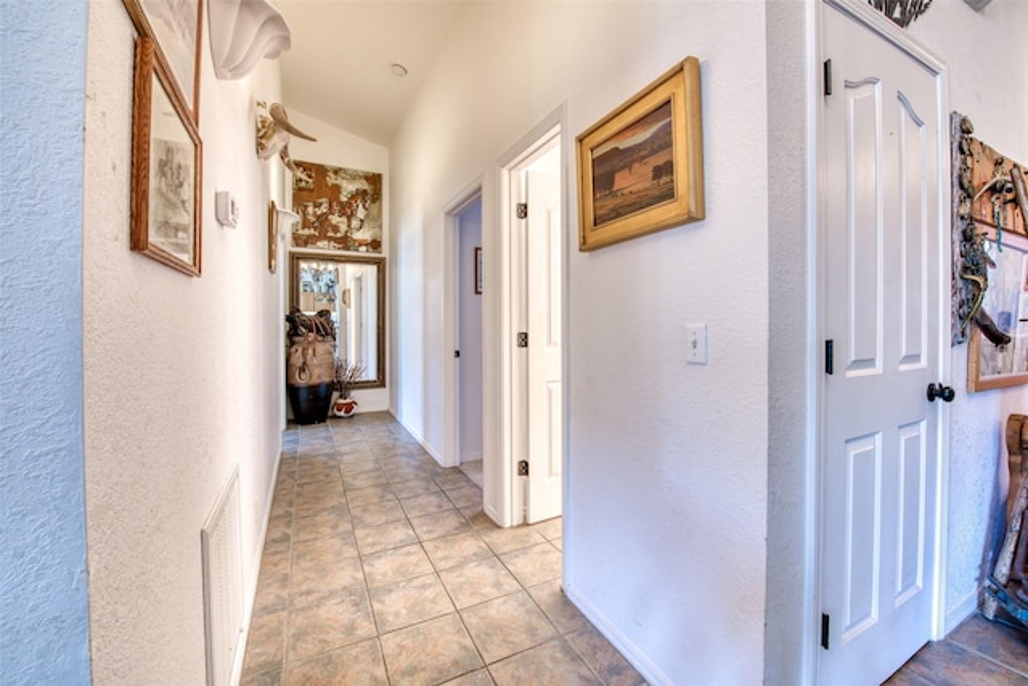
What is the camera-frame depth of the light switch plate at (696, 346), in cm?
115.6
